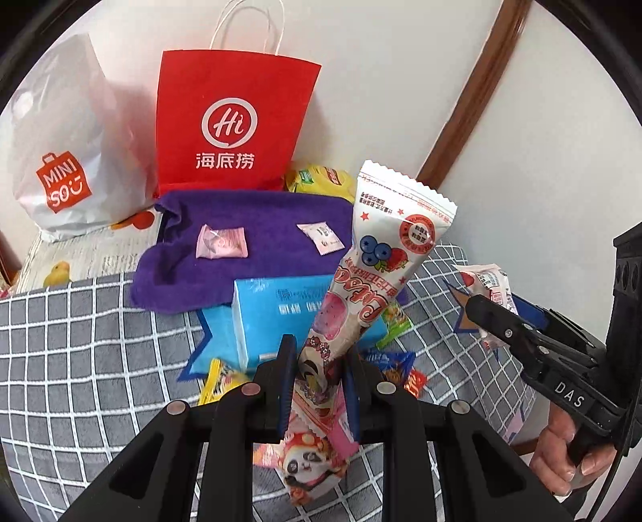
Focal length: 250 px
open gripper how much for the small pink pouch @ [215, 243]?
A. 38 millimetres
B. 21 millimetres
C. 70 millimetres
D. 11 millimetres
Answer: A. 38 millimetres
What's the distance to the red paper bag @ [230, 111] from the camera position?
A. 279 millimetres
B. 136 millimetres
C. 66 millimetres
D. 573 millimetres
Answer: A. 279 millimetres
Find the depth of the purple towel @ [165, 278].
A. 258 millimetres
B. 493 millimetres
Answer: A. 258 millimetres
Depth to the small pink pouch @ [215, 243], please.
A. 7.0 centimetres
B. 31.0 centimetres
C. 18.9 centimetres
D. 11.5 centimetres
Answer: B. 31.0 centimetres
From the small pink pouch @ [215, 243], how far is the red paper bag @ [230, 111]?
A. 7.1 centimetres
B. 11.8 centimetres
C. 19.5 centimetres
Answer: C. 19.5 centimetres
